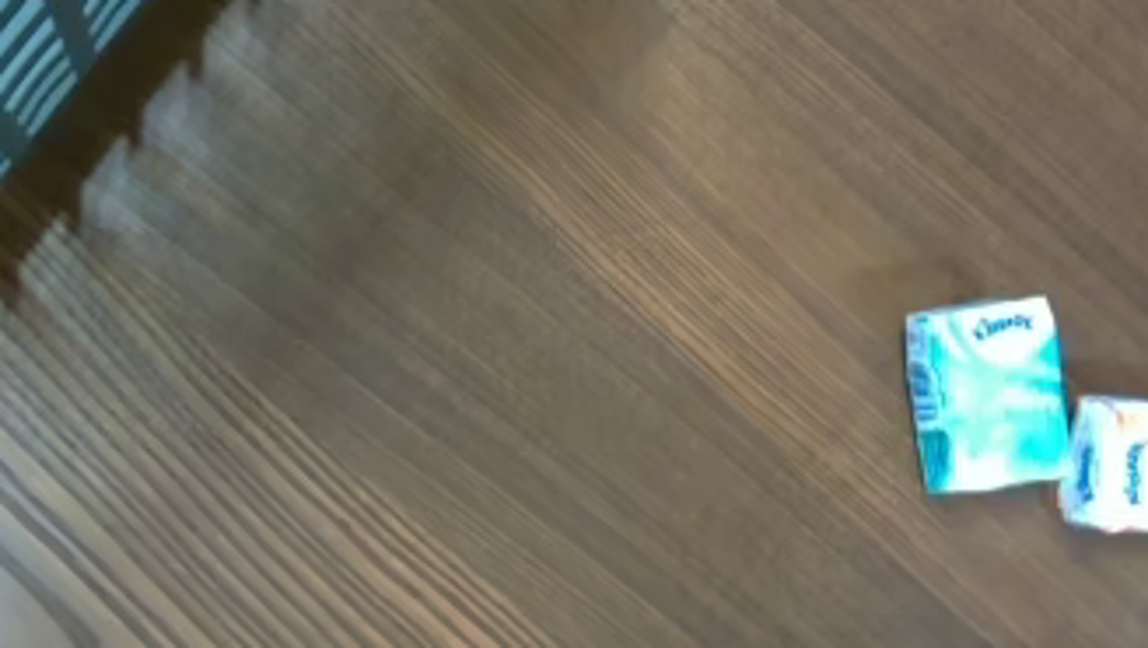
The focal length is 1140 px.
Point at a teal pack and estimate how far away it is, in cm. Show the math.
Location: (985, 369)
Endpoints: (977, 307), (999, 487)
Span in pixels = √((999 - 977)² + (487 - 307)²) = 181 px
Real span ≈ 7.1 cm
Distance from the camera = focal length × real span / span in pixels = 1140 × 7.1 / 181 = 44.7 cm
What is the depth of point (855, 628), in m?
0.46
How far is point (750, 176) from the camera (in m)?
0.46
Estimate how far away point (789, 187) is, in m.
0.46
